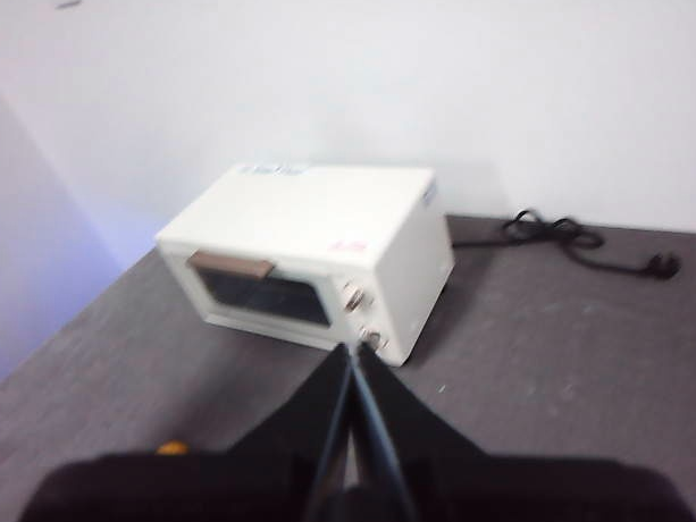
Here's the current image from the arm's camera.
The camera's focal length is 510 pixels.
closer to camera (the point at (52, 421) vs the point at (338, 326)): point at (338, 326)
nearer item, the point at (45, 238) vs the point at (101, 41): point at (101, 41)
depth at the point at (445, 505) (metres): 0.054
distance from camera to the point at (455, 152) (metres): 0.835
